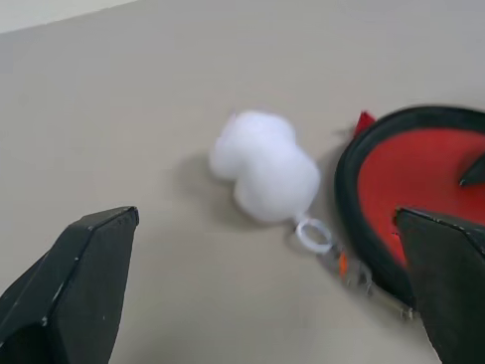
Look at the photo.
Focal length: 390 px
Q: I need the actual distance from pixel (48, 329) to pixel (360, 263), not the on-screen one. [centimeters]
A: 16.5 cm.
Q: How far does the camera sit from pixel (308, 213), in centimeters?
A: 22.5 cm.
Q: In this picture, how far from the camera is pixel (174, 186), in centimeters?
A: 23.4 cm.
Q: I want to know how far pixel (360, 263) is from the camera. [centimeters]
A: 19.6 cm.
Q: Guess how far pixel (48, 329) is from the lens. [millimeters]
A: 57 mm.
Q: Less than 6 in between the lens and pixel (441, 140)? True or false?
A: False.
